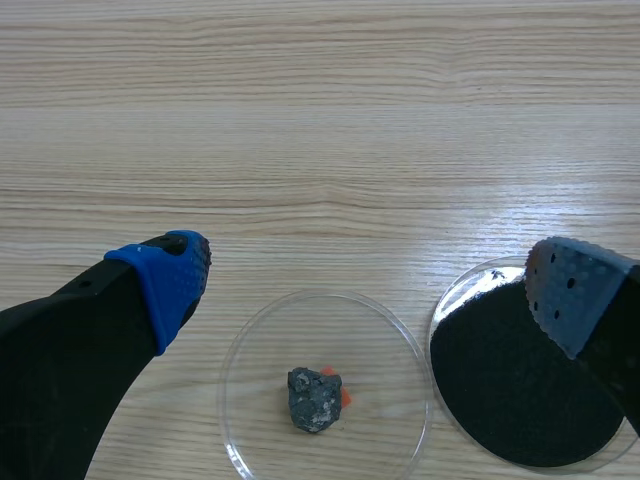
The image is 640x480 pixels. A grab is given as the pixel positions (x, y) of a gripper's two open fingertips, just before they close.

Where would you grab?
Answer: [[298, 457], [328, 349]]

